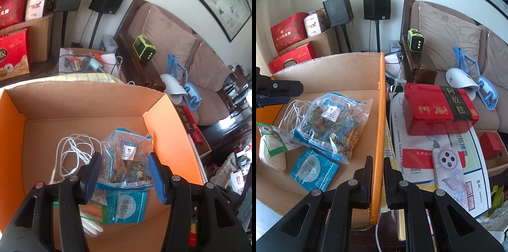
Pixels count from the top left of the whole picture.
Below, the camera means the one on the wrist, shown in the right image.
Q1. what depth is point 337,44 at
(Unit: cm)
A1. Close to 72.5 cm.

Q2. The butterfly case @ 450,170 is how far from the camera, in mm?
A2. Somewhere near 225 mm.

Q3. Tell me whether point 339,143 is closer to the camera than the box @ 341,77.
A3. Yes.

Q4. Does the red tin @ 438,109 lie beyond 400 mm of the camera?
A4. No.

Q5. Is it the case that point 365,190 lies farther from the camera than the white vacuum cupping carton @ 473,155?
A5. No.

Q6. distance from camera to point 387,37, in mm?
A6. It's 821 mm away.

